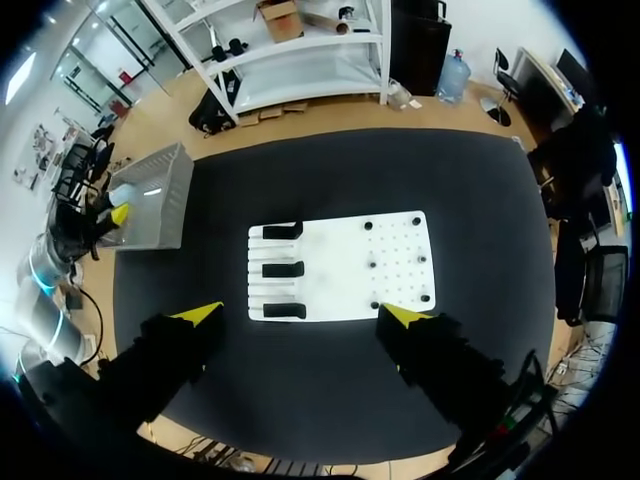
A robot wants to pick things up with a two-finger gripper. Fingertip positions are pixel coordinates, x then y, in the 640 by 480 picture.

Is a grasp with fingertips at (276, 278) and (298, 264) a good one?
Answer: No

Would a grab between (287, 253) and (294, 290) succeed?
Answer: Yes

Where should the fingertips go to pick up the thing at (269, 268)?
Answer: [[287, 258], [287, 284]]

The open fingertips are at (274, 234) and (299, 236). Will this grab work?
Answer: No

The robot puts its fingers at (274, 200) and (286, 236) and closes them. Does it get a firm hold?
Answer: No

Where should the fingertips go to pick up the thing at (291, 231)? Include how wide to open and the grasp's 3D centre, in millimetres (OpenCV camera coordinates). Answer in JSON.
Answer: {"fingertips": [[286, 223], [286, 247]], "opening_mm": 41, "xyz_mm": [-34, 3, 338]}

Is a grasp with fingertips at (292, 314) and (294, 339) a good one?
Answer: No

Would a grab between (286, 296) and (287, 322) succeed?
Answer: Yes

